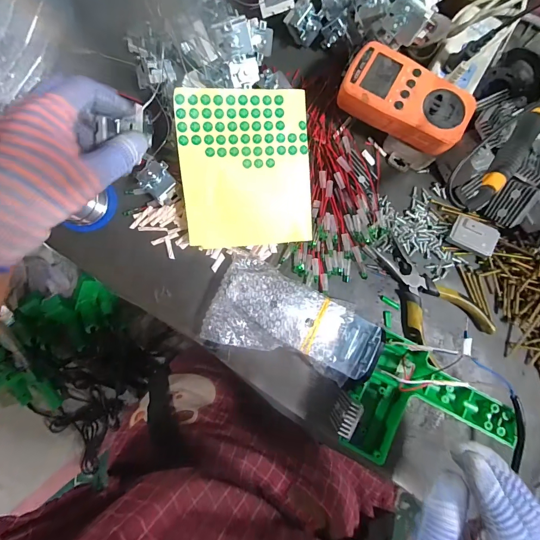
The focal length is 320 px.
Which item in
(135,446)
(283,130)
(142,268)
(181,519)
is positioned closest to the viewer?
(181,519)

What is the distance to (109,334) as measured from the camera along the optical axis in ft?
3.325

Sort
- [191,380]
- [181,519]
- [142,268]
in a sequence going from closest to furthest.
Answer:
[181,519], [142,268], [191,380]

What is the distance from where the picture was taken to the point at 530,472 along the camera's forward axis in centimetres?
36.5

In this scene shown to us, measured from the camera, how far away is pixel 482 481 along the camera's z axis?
0.220m

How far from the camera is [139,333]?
3.494 feet

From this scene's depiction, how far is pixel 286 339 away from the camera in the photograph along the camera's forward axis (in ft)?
1.076

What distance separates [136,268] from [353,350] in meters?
0.243

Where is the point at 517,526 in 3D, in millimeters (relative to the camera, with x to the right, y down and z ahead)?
(151, 155, 213)

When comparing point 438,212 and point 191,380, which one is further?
point 191,380

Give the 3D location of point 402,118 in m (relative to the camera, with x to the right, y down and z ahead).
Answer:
(0.130, -0.151, 0.304)

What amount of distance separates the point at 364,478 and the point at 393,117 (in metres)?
0.481

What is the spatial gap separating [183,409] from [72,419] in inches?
34.90

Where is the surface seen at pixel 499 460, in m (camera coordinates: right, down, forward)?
(0.168, 0.137, 0.249)

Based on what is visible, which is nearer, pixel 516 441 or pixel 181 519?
pixel 181 519

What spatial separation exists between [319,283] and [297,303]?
0.130 ft

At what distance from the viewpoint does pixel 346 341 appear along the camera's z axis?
12.76 inches

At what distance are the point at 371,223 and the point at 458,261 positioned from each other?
11.3 centimetres

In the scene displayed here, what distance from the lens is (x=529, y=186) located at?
32.2cm

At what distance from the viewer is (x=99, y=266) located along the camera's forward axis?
0.343 meters

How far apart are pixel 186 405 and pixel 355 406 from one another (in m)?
0.239

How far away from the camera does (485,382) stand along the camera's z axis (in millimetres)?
363

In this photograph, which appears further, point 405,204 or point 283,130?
point 405,204
